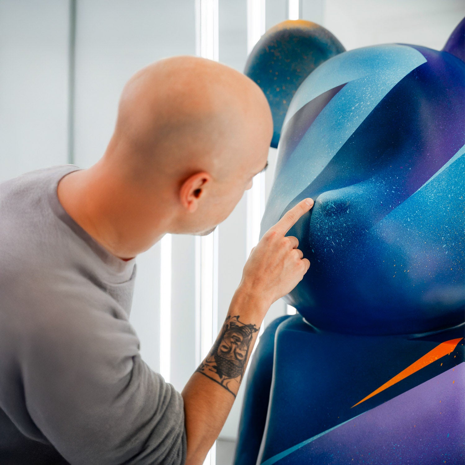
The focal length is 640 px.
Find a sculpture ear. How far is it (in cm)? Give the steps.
Position in the image: (288, 63)
Edges: (271, 146), (311, 22)
Size in the image = sqrt((311 - 271)^2 + (146 - 22)^2) = 130 px
True size ≈ 20.0 cm
Distance = focal length * true size / size in the image = 640 * 20.0 / 130 = 98.5 cm
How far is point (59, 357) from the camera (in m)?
0.680
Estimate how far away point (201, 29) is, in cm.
137.4
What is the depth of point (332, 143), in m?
0.827
